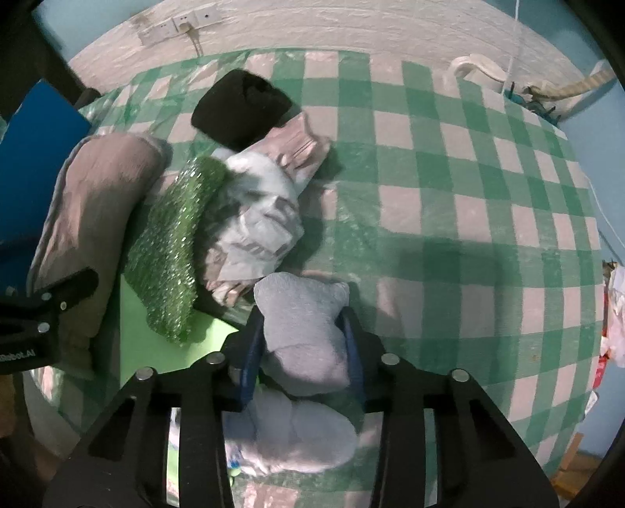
Query: So is pixel (279, 394) further from the camera than 5.4 centimetres, would you say? Format: JSON
Result: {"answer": true}
Query: Tell me how far it is between pixel (166, 328) and pixel (338, 237). (Unit: centimeters) Format: JSON
Result: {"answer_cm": 12}
Query: How far into the scene is pixel (275, 155), counting from the camera (centimeters)? Format: JSON
Result: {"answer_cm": 12}
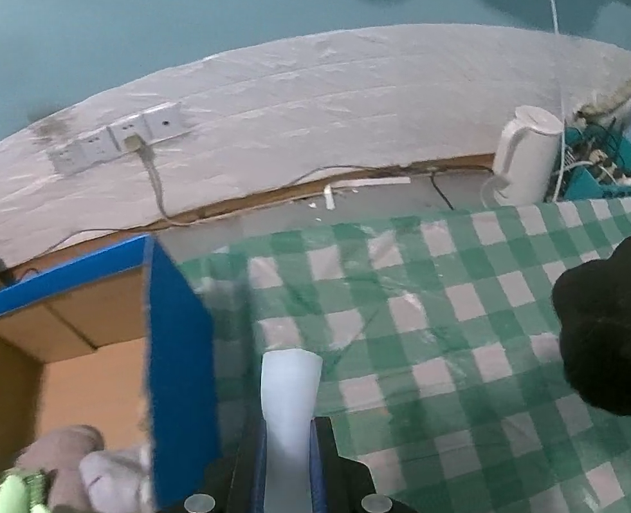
Query: So is pixel (219, 415) further from the camera than 50 centimetres, would you say? Format: JSON
Result: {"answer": false}
Query: Tell me how far it is between pixel (33, 504) and pixel (142, 254). (Unit: centimeters) Format: JSON
Result: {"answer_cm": 21}
Query: How far into the scene is pixel (397, 121), counting from the camera (centimeters)? Format: JSON
Result: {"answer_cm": 90}
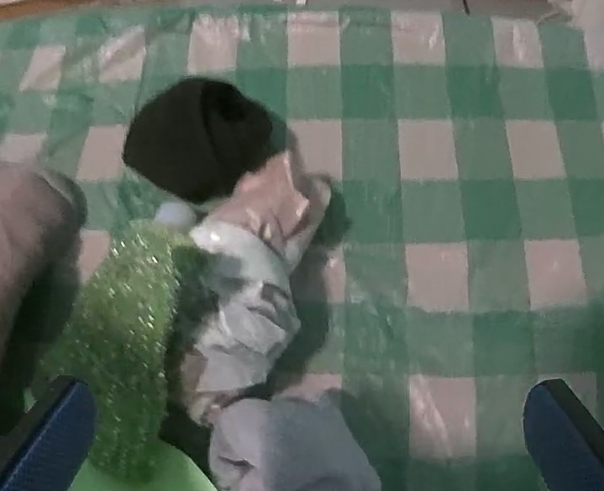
Query: So is pixel (506, 90) further from the camera than 38 centimetres, would you say? Format: JSON
Result: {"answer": false}
Query: Tell me how far it is between pixel (237, 76) and pixel (585, 283). (Unit: centimeters) Format: JSON
Result: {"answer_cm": 21}
Query: How far into the scene is pixel (585, 283), counting from the camera (centimeters)? Format: JSON
Result: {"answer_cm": 22}
